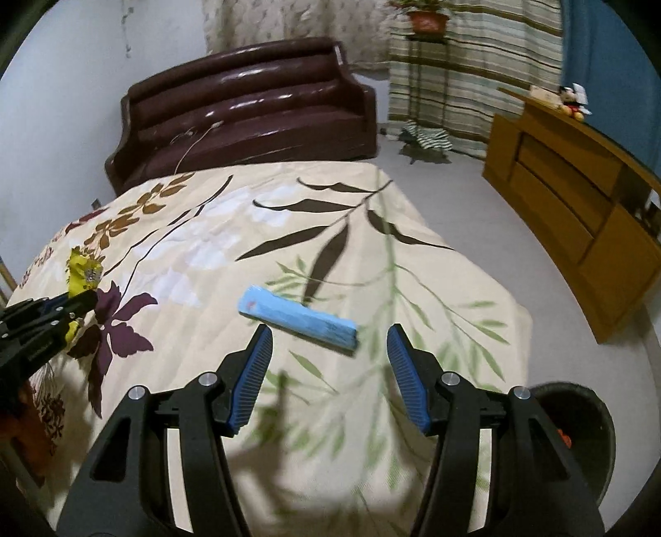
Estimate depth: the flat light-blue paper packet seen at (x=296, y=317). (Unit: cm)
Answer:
Roughly 15.4 cm from the viewpoint.
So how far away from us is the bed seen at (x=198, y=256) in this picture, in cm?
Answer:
That's 21.6 cm.
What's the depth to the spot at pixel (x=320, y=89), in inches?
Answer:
About 64.8 in.
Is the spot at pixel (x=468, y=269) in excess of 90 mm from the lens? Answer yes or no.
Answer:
yes
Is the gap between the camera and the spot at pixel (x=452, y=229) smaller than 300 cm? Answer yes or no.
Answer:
yes
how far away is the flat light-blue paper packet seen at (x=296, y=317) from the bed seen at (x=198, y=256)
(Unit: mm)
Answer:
It's about 127 mm.
